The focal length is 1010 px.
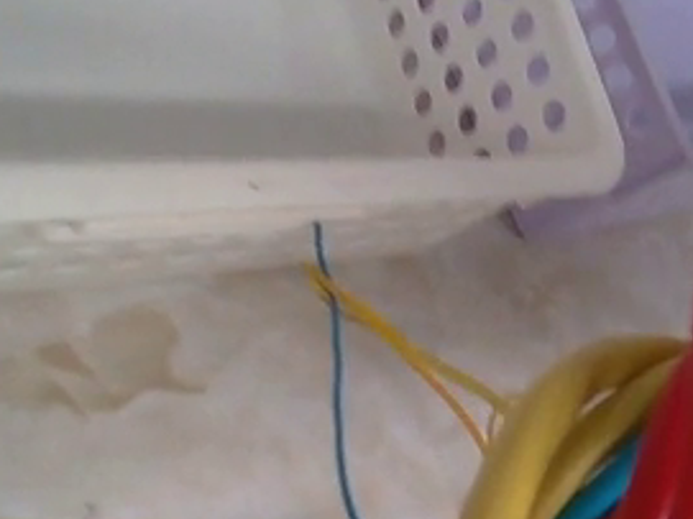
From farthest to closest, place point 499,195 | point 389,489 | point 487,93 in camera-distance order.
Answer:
1. point 487,93
2. point 389,489
3. point 499,195

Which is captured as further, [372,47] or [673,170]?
[372,47]

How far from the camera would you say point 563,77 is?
295 mm

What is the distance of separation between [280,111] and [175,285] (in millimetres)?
74

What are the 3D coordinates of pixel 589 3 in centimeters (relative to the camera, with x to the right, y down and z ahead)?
(7.7, -8.0, 32.5)

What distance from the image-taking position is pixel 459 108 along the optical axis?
0.33 m

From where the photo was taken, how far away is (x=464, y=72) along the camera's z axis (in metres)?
0.32

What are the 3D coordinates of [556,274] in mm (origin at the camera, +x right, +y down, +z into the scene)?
(79, 6, 379)

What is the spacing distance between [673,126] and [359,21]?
0.379 feet

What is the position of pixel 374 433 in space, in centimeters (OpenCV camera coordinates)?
(0.9, 5.3, 30.2)

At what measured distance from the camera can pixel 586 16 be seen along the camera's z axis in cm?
32.6

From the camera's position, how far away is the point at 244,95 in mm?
323

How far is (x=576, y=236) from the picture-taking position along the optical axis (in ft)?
1.29

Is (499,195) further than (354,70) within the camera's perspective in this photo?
No

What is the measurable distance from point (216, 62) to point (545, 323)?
0.482 feet

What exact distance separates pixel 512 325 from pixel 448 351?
3.5 centimetres

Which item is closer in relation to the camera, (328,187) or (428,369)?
(328,187)

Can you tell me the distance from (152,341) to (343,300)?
0.221ft

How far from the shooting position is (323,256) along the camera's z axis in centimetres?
30.7

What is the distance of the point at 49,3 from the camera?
11.64 inches

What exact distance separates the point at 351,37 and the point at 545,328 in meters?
0.12

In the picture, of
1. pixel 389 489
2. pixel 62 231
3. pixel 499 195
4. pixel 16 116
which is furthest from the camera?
pixel 389 489

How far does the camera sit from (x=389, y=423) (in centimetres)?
30.7
